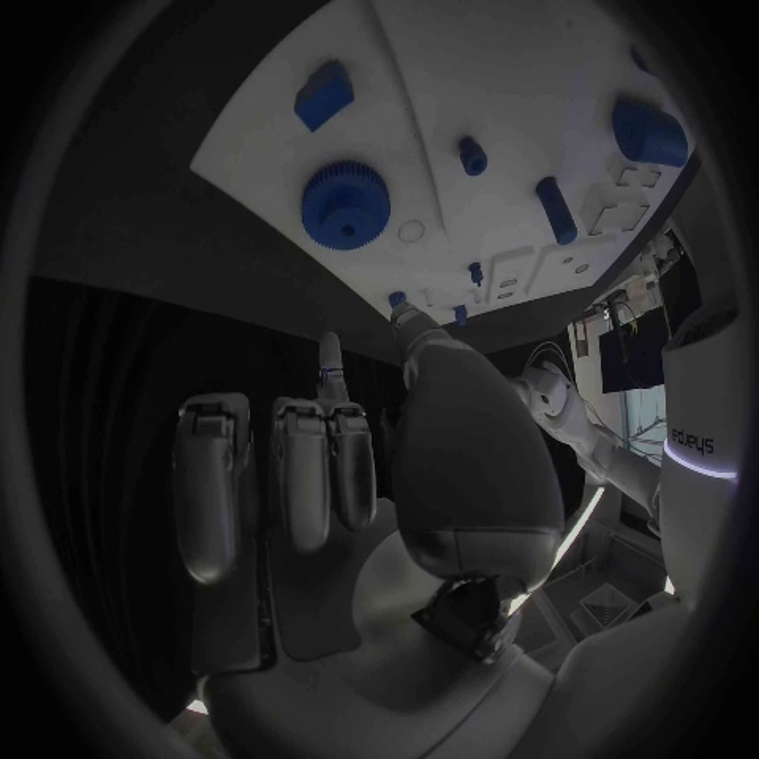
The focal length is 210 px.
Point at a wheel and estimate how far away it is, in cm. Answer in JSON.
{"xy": [345, 204], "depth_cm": 11.0}
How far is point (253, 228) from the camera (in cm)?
13.4
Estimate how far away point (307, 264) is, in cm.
19.0
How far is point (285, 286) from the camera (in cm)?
21.4
